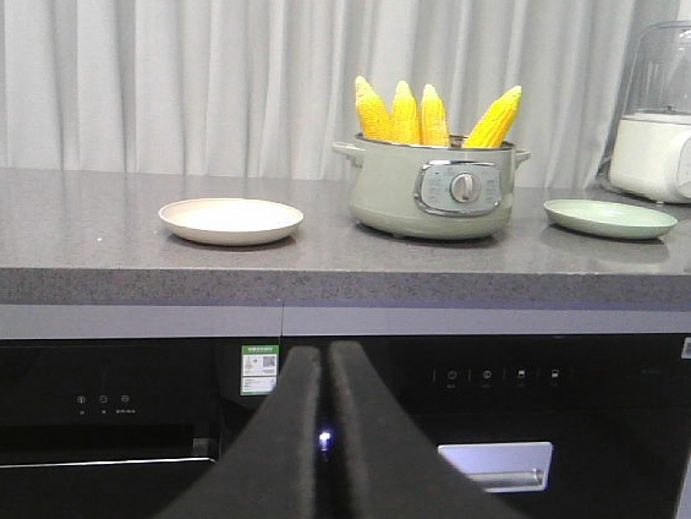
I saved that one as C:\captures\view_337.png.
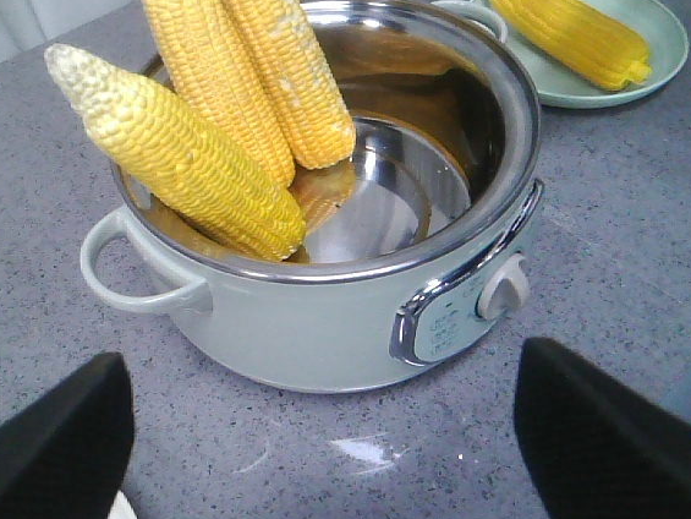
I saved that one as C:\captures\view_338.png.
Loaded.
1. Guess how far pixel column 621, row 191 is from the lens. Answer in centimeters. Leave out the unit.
47.2
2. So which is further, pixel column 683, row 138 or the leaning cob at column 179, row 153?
pixel column 683, row 138
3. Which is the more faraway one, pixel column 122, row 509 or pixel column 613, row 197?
pixel column 613, row 197
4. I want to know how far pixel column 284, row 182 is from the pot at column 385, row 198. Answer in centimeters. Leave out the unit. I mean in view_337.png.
45.5
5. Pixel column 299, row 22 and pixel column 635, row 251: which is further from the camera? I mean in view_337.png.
pixel column 299, row 22
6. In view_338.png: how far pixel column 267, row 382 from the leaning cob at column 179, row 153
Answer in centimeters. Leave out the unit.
14.2
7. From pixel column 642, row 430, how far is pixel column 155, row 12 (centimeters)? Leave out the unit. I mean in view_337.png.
108.9
